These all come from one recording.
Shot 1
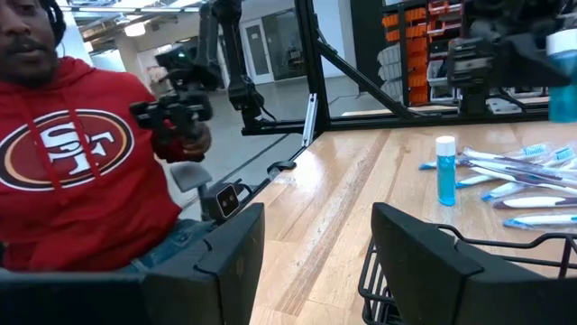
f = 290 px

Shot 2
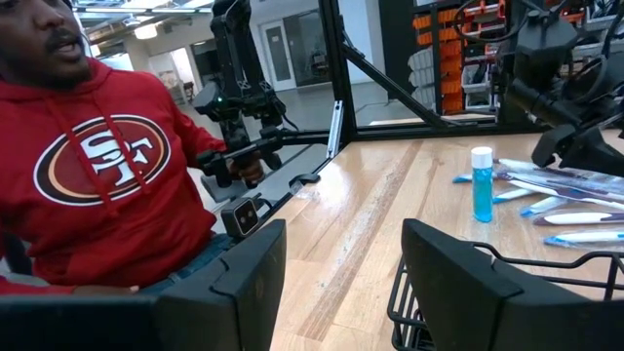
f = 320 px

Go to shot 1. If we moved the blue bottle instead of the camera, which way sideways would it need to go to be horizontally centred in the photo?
Left
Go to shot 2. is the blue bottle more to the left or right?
Right
